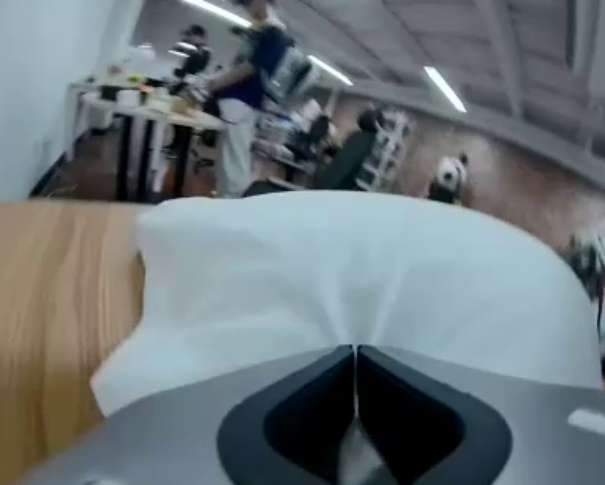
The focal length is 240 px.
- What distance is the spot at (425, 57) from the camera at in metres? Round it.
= 3.1
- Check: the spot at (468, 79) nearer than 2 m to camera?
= nope
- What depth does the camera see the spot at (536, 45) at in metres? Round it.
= 1.3
